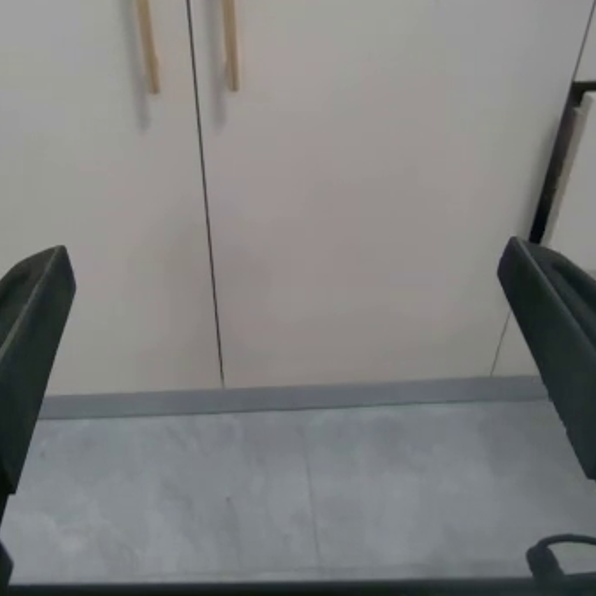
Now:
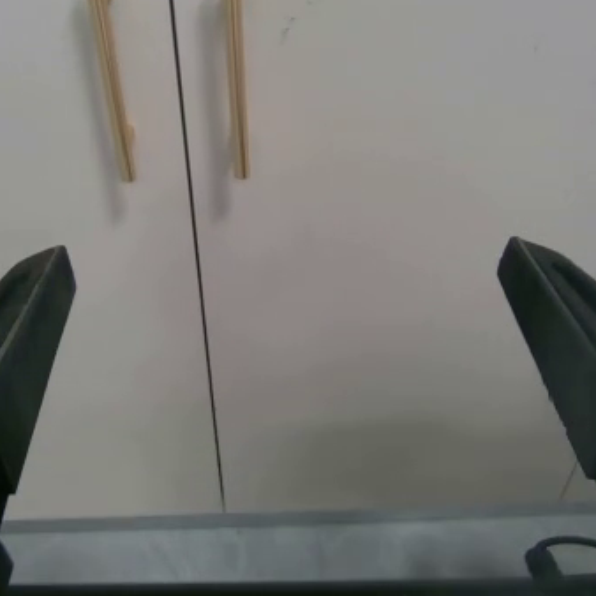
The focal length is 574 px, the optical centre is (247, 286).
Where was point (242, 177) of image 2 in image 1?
[234, 89]
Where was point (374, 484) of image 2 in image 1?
[344, 361]
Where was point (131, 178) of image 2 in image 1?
[155, 92]
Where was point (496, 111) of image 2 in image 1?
[412, 43]
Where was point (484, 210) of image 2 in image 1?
[410, 119]
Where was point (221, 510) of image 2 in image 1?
[221, 387]
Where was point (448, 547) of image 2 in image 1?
[408, 424]
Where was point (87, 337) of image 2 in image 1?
[119, 226]
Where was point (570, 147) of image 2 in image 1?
[468, 70]
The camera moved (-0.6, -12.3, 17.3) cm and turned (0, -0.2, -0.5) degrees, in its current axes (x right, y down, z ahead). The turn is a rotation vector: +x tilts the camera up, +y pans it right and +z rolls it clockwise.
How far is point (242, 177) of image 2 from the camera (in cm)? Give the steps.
Match in image 1: (234, 89)
Lens distortion: small
Without the rotation = (234, 89) rotated by (0, 0.2, 0.5) degrees = (238, 89)
Disparity in y = 89 − 177 = -88 px
Pixels from centre = 89 − 286 = -197 px
Depth = (focal length × move down − pixels from centre × move ahead) ÷ disparity = (574 × (-12.3) − (-197) × 17.3) ÷ (-88) = (-7060.2 − (-3408.1)) ÷ (-88) = -3652.1 ÷ (-88) = 41.5 cm
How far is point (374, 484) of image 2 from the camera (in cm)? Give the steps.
Match in image 1: (344, 361)
Lens distortion: small
Without the rotation = (344, 361) rotated by (0, 0.2, 0.5) degrees = (345, 362)
Disparity in y = 362 − 484 = -122 px
Pixels from centre = 362 − 286 = 76 px
Depth = (focal length × move down − pixels from centre × move ahead) ÷ disparity = (574 × (-12.3) − 76 × 17.3) ÷ (-122) = (-7060.2 − 1314.8) ÷ (-122) = -8375 ÷ (-122) = 68.6 cm
